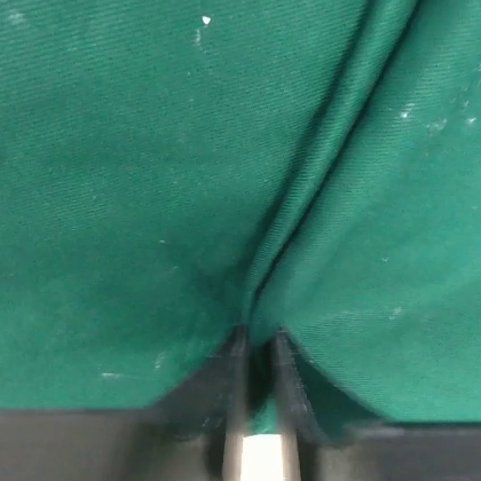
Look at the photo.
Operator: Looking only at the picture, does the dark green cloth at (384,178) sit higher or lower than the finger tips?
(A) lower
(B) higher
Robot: B
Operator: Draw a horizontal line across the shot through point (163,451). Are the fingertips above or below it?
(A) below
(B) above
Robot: B
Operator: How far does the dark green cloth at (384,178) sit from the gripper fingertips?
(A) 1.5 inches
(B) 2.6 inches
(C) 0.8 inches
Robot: B
